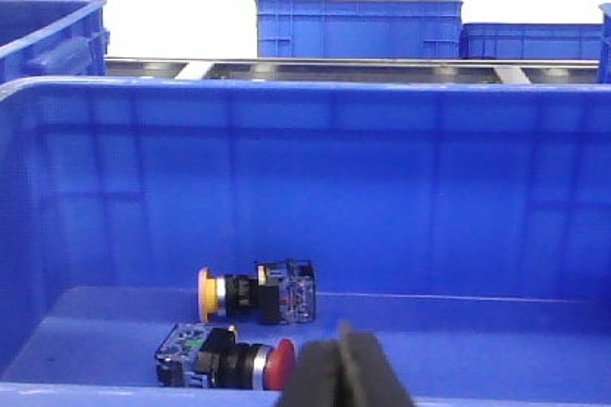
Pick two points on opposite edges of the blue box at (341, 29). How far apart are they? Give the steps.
True size ≈ 42.5 cm
Edge pixels: (257, 29), (460, 29)
Size in the image = 460 - 257 = 203 px
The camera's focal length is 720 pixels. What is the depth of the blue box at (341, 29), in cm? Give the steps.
Distance from the camera = focal length · true size / size in the image = 720 · 42.5 / 203 = 150.7 cm
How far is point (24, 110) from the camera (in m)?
0.474
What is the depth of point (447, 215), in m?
0.504
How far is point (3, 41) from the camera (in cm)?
80.6
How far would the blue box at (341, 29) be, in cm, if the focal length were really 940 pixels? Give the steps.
Distance from the camera = focal length · true size / size in the image = 940 · 42.5 / 203 = 196.8 cm
